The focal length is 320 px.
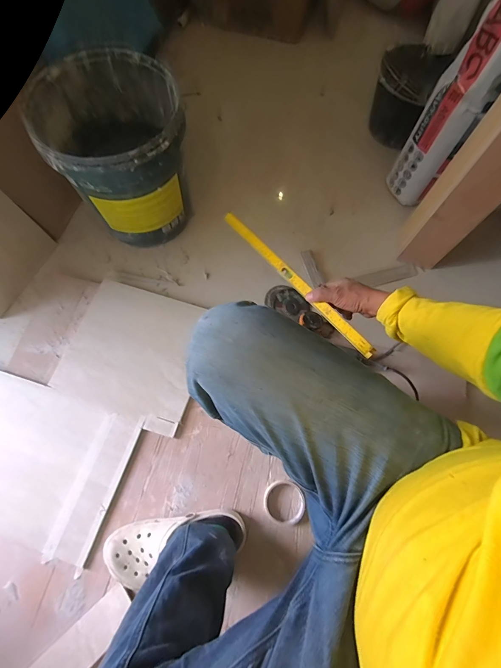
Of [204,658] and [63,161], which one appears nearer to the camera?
[204,658]

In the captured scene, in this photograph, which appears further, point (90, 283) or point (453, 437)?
point (90, 283)

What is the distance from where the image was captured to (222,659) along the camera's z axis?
0.31 m

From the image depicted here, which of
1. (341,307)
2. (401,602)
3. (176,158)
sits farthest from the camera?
(176,158)

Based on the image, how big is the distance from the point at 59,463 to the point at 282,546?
19.89 inches

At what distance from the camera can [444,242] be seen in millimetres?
779

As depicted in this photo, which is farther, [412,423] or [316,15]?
[316,15]

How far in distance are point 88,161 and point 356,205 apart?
0.73 m

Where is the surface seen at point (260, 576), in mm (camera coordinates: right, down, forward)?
(20, 478, 623)

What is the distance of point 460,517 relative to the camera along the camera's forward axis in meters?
0.24

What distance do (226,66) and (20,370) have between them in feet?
4.04

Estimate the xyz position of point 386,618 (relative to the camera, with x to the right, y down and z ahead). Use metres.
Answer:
(0.104, 0.218, 0.242)

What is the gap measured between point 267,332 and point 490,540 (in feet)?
0.73

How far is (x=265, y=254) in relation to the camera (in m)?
0.66

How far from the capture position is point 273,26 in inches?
47.04

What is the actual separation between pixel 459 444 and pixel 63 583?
2.515ft

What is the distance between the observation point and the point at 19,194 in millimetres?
776

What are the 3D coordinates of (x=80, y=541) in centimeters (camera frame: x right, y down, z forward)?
(-34.9, 42.6, 64.9)

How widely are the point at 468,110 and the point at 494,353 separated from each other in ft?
2.09

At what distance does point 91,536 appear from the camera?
0.66 meters

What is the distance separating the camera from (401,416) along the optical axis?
1.112 feet

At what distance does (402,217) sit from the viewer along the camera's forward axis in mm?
942

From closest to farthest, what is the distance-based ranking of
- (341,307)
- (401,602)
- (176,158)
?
1. (401,602)
2. (341,307)
3. (176,158)
